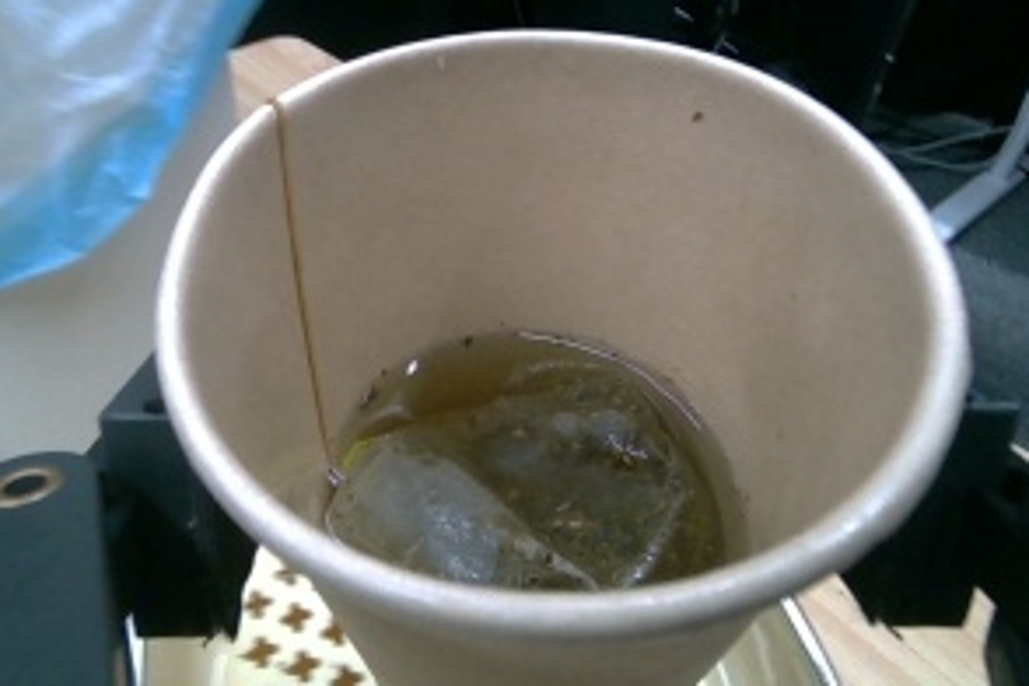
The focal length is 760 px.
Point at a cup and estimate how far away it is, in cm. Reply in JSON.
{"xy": [586, 187], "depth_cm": 9.9}
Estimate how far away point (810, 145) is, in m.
0.08
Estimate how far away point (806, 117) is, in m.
0.08
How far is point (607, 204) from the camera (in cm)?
10.0
